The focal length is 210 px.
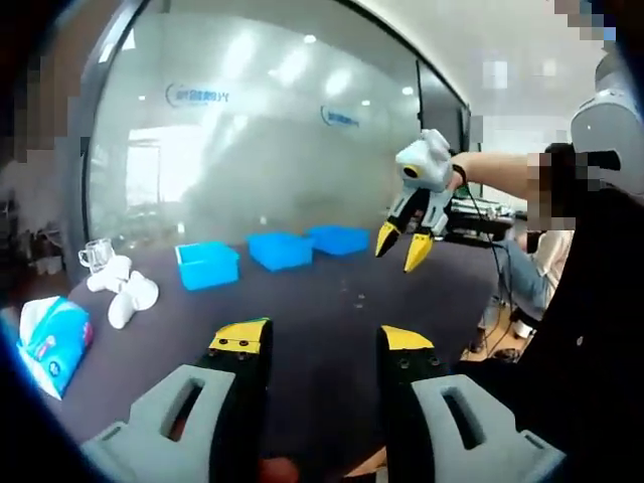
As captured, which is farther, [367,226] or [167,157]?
[367,226]

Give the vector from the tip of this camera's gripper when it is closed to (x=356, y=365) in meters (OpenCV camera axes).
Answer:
(0.032, 0.082, 0.060)

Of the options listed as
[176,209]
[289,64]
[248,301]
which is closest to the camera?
[248,301]

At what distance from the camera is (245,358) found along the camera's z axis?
6.8cm

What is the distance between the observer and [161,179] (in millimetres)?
507

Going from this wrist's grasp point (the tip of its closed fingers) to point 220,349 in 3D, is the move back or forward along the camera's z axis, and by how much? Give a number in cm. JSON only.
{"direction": "back", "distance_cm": 5.3}

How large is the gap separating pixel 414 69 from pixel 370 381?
196.3cm

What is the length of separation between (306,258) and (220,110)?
1.919 ft

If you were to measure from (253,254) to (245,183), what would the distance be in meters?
0.302

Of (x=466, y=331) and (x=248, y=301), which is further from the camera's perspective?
(x=248, y=301)

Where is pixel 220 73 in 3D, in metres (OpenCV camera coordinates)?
(-0.385, -0.577, 0.534)

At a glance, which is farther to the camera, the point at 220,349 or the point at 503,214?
the point at 503,214

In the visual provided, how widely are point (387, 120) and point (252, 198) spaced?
0.932m

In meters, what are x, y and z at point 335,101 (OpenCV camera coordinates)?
(0.036, -0.627, 0.868)

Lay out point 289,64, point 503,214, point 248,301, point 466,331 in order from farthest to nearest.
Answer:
point 503,214, point 289,64, point 248,301, point 466,331

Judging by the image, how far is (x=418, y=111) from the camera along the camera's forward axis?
4.372 ft

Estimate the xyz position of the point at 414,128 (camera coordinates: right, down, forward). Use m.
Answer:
(0.619, -0.761, 1.312)

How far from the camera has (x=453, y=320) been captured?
0.246 metres

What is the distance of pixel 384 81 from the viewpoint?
1.060 meters

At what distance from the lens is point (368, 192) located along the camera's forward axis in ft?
3.607

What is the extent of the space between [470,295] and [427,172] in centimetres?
23.6

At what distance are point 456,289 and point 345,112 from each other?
91.9cm

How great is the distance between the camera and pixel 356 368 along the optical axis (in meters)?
0.180

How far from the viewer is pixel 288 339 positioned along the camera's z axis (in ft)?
0.743

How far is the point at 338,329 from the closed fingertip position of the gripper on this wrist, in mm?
145

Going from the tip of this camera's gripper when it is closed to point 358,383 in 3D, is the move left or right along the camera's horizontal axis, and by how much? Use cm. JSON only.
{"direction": "right", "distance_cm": 3.1}

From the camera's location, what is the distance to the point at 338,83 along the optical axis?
858 mm
